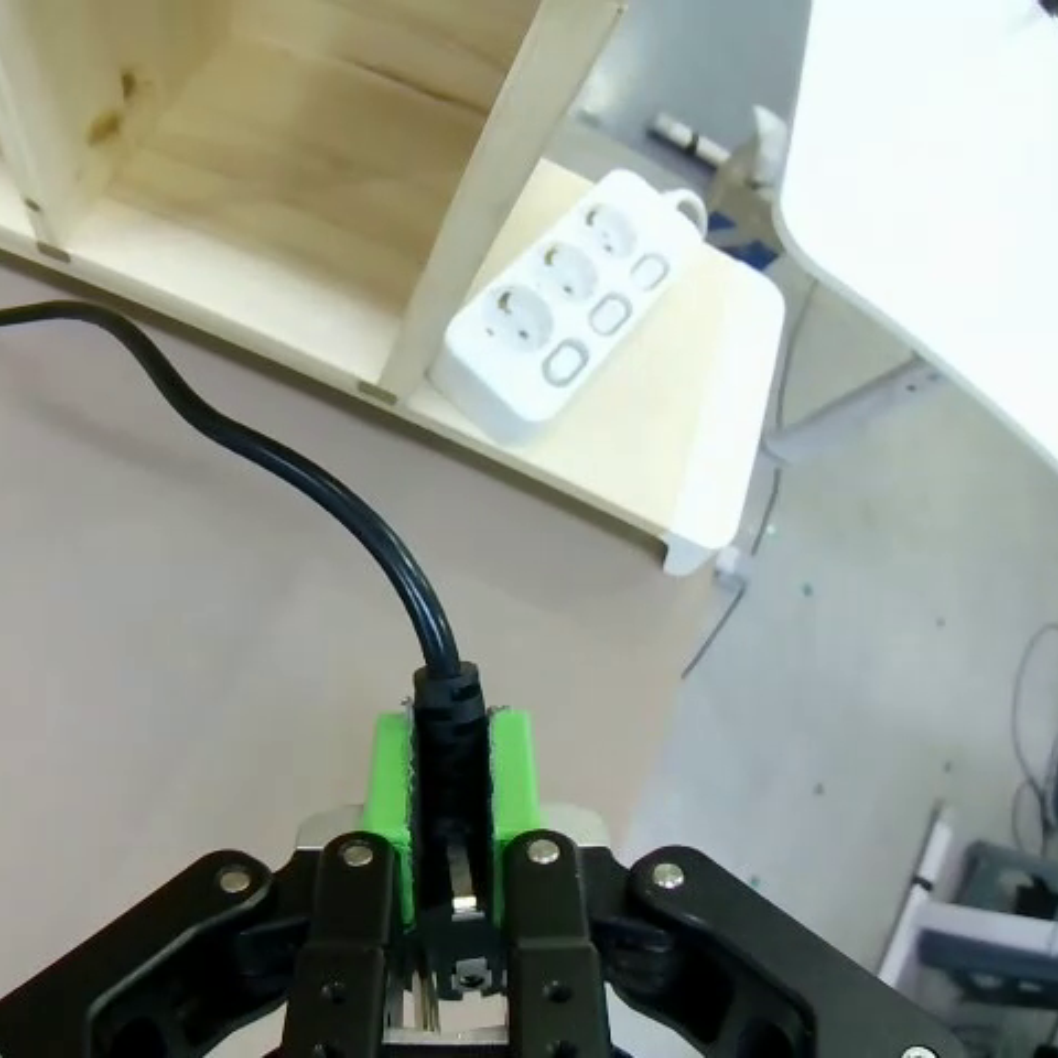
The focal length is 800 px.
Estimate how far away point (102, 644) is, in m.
0.390
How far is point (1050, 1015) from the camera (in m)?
1.520
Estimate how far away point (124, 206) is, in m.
0.368
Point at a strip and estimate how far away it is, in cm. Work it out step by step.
Location: (578, 318)
Edge pixels: (523, 251), (620, 342)
Size in the image = √((620 - 523)² + (342 - 251)²) = 133 px
Physical size ≈ 7.1 cm
Distance = focal length · physical size / size in the image = 800 · 7.1 / 133 = 42.7 cm
